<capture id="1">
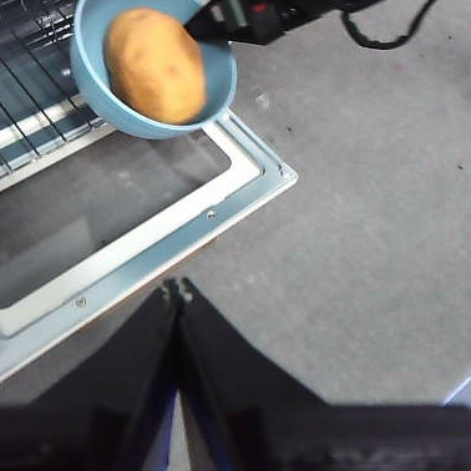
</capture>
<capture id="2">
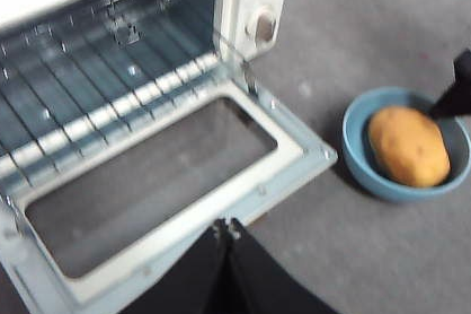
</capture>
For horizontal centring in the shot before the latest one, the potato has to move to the right.
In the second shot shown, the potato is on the right.
